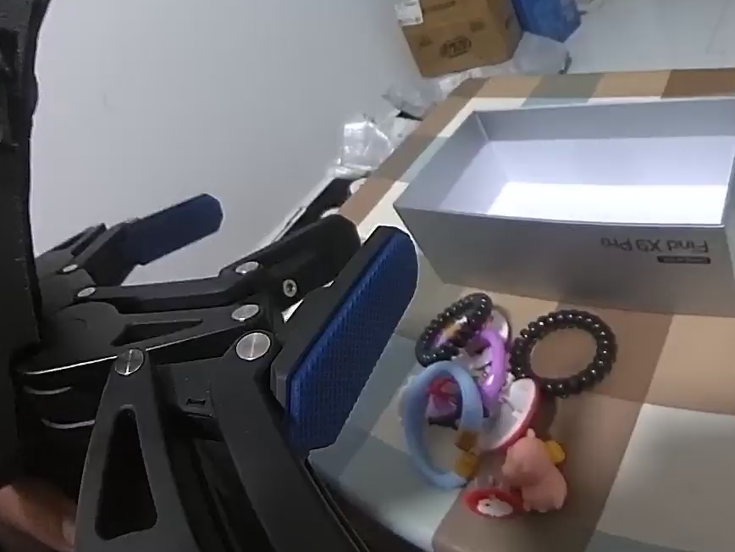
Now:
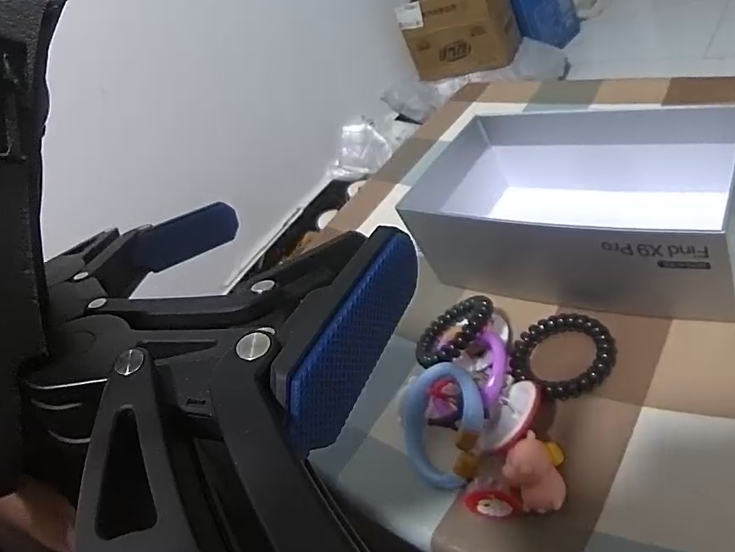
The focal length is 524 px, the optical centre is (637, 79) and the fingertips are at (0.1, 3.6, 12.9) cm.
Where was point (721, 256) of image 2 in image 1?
[721, 250]
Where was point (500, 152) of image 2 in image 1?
[498, 147]
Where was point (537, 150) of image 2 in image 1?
[536, 145]
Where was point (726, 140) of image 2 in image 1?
[726, 132]
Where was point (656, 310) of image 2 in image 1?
[657, 306]
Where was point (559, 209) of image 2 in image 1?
[558, 205]
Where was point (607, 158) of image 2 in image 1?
[607, 152]
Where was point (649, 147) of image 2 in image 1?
[649, 141]
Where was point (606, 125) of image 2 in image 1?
[606, 118]
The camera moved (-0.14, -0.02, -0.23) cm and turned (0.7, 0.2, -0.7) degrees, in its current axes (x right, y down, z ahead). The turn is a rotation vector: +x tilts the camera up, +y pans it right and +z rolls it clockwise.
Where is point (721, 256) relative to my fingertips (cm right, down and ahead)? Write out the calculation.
Same point in image 1: (721, 250)
Lens distortion: small
Without the rotation = (721, 250) rotated by (-0.7, -0.2, 0.7) degrees = (717, 258)
Parallax in x = 717 - 721 = -4 px, too small to triangulate
Depth by eye ≈ 20.7 cm
Right of the camera ≈ 3.5 cm
Down from the camera ≈ 7.3 cm
Offset = (right, down, depth) - fingertips = (3.5, 7.3, 20.7) - (0.1, 3.6, 12.9) = (3.4, 3.7, 7.8) cm
Between the fingers? no
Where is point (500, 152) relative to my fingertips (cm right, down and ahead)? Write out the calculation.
Same point in image 1: (498, 147)
Lens distortion: small
Without the rotation = (498, 147) rotated by (-0.7, -0.2, 0.7) degrees = (495, 152)
Parallax in x = 495 - 500 = -5 px, too small to triangulate
Depth by eye ≈ 35.2 cm
Right of the camera ≈ -9.5 cm
Down from the camera ≈ 5.0 cm
Offset = (right, down, depth) - fingertips = (-9.5, 5.0, 35.2) - (0.1, 3.6, 12.9) = (-9.6, 1.4, 22.3) cm
Between the fingers? no
